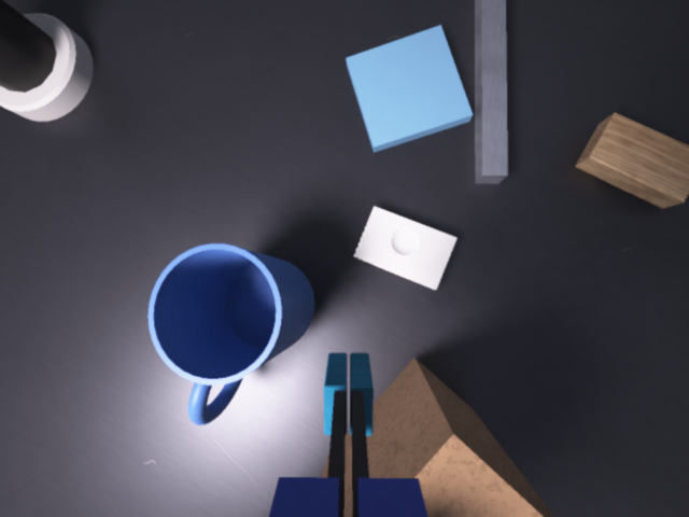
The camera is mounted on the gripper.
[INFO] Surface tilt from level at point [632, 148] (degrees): 0
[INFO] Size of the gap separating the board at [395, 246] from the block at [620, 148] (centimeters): 10.3
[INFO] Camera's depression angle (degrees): 82
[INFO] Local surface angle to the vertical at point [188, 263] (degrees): 1
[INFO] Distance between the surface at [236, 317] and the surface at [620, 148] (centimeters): 30.1
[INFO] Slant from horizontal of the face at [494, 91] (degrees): 0
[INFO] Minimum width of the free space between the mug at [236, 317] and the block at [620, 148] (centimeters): 21.7
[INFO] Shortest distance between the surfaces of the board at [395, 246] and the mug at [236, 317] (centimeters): 4.1
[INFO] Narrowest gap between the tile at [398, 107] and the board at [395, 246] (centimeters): 4.6
